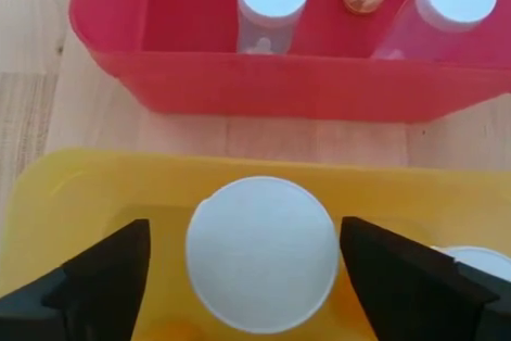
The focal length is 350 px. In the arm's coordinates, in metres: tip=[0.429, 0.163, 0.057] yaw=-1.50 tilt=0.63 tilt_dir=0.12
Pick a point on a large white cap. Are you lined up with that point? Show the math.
Large white cap: pixel (263, 253)
Going straight down, the gripper lands at: (250, 234)
Offset right in the image ~ 0.004 m
Offset up in the image ~ -0.006 m
Image right, in the arm's axes = (cos(yaw), sin(yaw)) = (cos(-1.50), sin(-1.50)) = (0.071, -0.997)
Image up, in the arm's axes = (-sin(yaw), cos(yaw)) = (0.997, 0.071)
Move = offset right * image right + offset up * image up = 0.004 * (0.071, -0.997) + (-0.006) * (0.997, 0.071) = (-0.006, -0.004) m
New position = tip + move = (0.429, 0.163) + (-0.006, -0.004) = (0.423, 0.159) m
Distance to move = sqrt((-0.006)**2 + (-0.004)**2) = 0.007 m
Lined up (within 0.02 m)? 0.007 < 0.02, so yes
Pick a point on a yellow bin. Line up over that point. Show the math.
Yellow bin: pixel (89, 187)
Going straight down, the gripper lands at: (250, 234)
Offset right in the image ~ -0.060 m
Offset up in the image ~ 0.019 m
Image right, in the arm's axes = (cos(yaw), sin(yaw)) = (cos(-1.50), sin(-1.50)) = (0.071, -0.997)
Image up, in the arm's axes = (-sin(yaw), cos(yaw)) = (0.997, 0.071)
Move = offset right * image right + offset up * image up = -0.060 * (0.071, -0.997) + 0.019 * (0.997, 0.071) = (0.015, 0.061) m
New position = tip + move = (0.429, 0.163) + (0.015, 0.061) = (0.444, 0.224) m
Distance to move = sqrt(0.015**2 + 0.061**2) = 0.063 m
Already lined up (within 0.02 m)? 0.063 >= 0.02, so no
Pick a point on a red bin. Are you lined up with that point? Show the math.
Red bin: pixel (305, 73)
Going straight down, the gripper lands at: (250, 234)
Offset right in the image ~ 0.022 m
Offset up in the image ~ 0.059 m
Image right, in the arm's axes = (cos(yaw), sin(yaw)) = (cos(-1.50), sin(-1.50)) = (0.071, -0.997)
Image up, in the arm's axes = (-sin(yaw), cos(yaw)) = (0.997, 0.071)
Move = offset right * image right + offset up * image up = 0.022 * (0.071, -0.997) + 0.059 * (0.997, 0.071) = (0.060, -0.018) m
New position = tip + move = (0.429, 0.163) + (0.060, -0.018) = (0.489, 0.145) m
Distance to move = sqrt(0.060**2 + (-0.018)**2) = 0.063 m
Lined up (within 0.02 m)? 0.063 >= 0.02, so no
